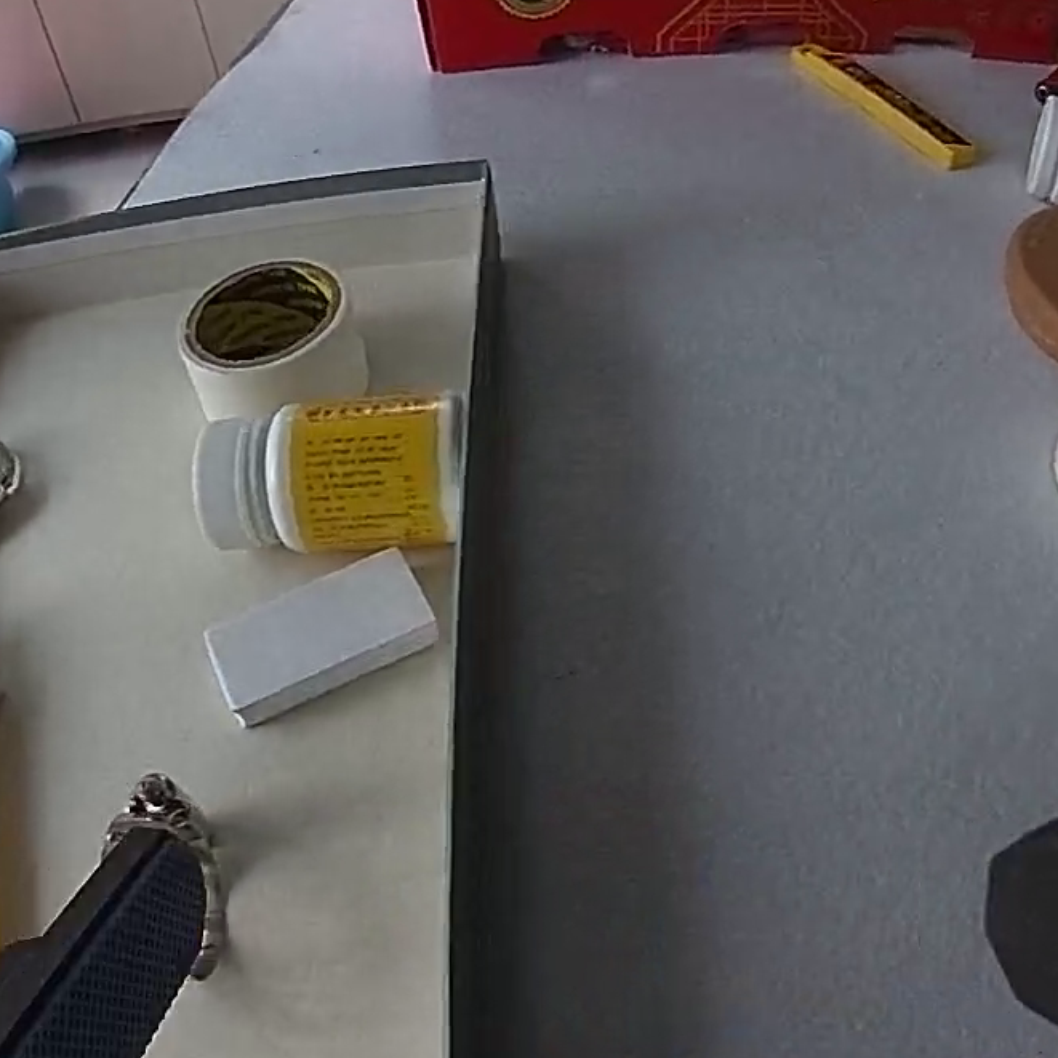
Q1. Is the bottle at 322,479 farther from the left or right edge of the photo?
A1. right

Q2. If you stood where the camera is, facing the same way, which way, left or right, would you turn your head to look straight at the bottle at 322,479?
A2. left

